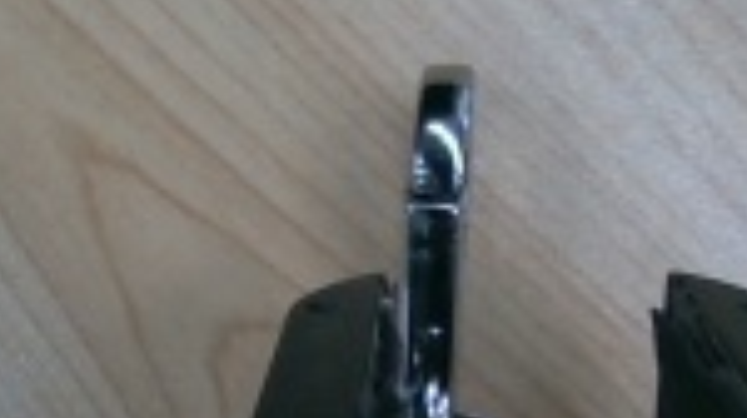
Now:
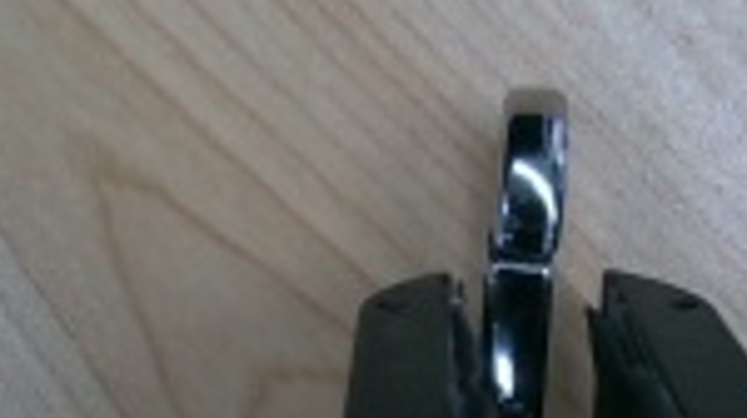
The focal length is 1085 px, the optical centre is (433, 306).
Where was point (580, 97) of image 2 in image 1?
[496, 81]
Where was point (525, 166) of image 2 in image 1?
[437, 126]
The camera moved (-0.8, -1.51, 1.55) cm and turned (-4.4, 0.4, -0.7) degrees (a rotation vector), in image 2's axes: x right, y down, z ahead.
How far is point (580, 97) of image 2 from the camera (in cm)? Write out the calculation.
Match in image 1: (496, 81)
Lens distortion: small
Without the rotation = (496, 81) rotated by (4.4, -0.4, 0.7) degrees = (493, -7)
Shift in y = -7 - 97 = -104 px
Pixels from centre = -7 - 306 = -313 px
Depth = (focal length * move down - pixels from centre * move ahead) / shift = (1085 * (-1.51) - (-313) * 1.55) / (-104) = (-1638.35 - (-485.15)) / (-104) = -1153.2 / (-104) = 11.1 cm
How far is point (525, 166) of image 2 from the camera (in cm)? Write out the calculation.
Match in image 1: (437, 126)
Lens distortion: small
Without the rotation = (437, 126) rotated by (4.4, -0.4, 0.7) degrees = (432, 39)
Shift in y = 39 - 166 = -127 px
Pixels from centre = 39 - 306 = -267 px
Depth = (focal length * move down - pixels from centre * move ahead) / shift = (1085 * (-1.51) - (-267) * 1.55) / (-127) = (-1638.35 - (-413.85)) / (-127) = -1224.5 / (-127) = 9.6 cm
